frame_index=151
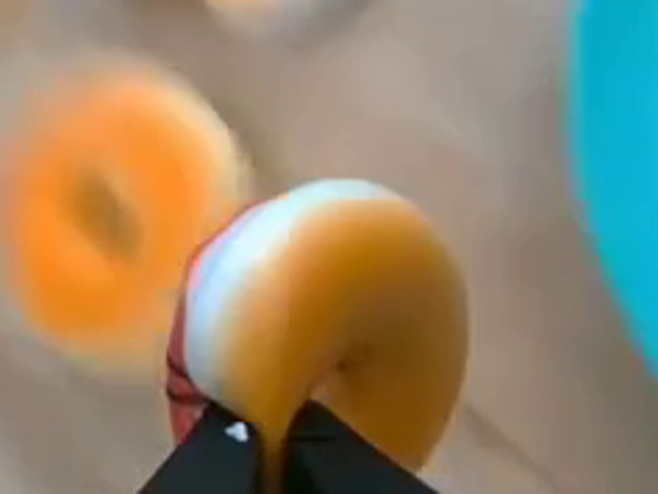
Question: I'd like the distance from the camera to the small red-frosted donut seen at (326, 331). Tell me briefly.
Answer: Close to 3.9 in.

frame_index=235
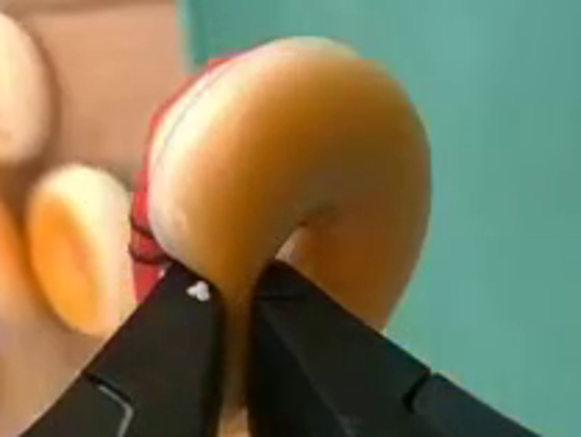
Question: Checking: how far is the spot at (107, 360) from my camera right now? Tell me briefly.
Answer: About 3.0 in from the camera.

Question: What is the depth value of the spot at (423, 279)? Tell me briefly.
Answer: I'd estimate 7.4 in.

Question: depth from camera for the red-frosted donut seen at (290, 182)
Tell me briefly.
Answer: The red-frosted donut seen at (290, 182) sits about 3.8 in away.

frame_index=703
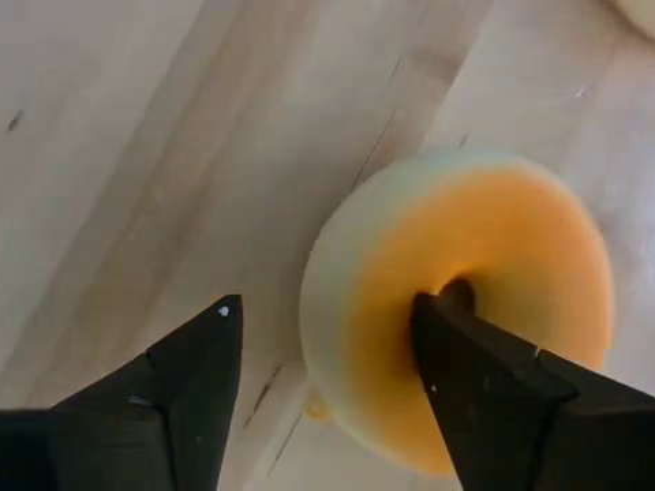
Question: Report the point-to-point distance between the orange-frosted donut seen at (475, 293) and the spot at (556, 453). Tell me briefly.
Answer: Somewhere around 2.3 in.

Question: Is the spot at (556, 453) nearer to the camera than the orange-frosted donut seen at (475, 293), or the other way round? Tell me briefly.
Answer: The spot at (556, 453) is the nearer one.

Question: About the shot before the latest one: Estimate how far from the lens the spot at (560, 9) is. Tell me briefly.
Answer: 6.1 in, roughly.

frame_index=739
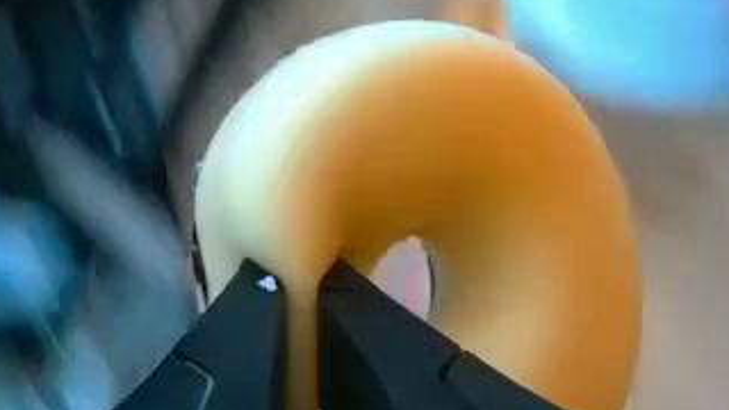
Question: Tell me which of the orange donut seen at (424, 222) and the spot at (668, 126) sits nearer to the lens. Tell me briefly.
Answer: Should be the orange donut seen at (424, 222).

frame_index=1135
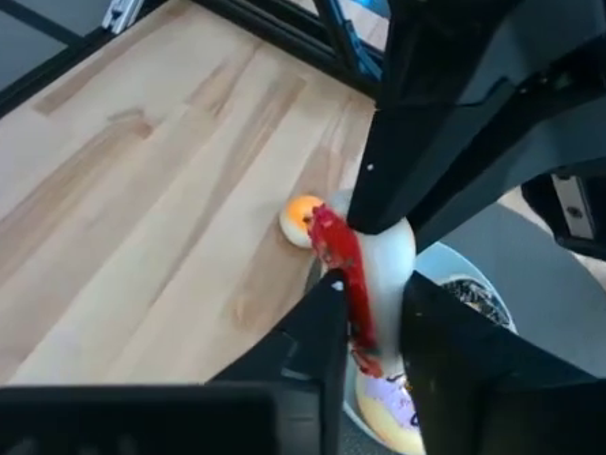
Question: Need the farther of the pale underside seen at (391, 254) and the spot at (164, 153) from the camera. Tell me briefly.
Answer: It's the spot at (164, 153).

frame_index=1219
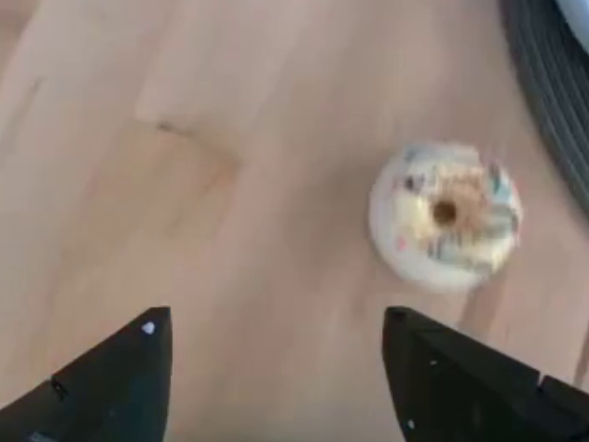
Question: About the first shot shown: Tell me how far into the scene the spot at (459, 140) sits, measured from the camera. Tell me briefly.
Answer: It's 8.6 in away.

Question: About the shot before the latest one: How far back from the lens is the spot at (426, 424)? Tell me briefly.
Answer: About 3.2 in from the camera.

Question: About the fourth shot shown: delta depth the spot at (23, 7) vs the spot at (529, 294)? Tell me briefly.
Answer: Around 14.7 in deeper.

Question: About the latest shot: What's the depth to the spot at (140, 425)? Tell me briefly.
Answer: 3.1 in.

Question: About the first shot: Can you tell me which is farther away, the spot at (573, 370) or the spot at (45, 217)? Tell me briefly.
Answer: The spot at (45, 217) is further.

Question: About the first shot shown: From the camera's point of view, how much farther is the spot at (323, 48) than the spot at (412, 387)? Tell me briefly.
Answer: Approximately 5.0 in.

